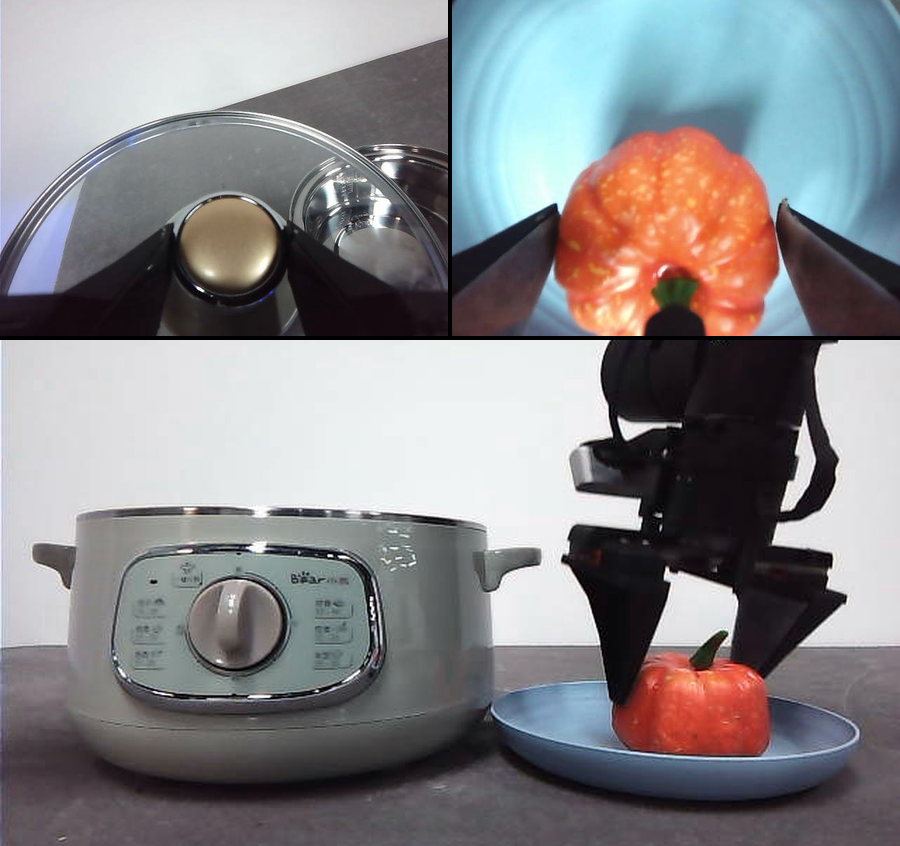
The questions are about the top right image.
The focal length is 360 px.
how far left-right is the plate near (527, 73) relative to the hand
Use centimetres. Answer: Left by 6.0 centimetres.
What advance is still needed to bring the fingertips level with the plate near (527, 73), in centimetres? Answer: 3.9 centimetres.
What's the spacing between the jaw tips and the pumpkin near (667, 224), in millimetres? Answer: 27 millimetres.
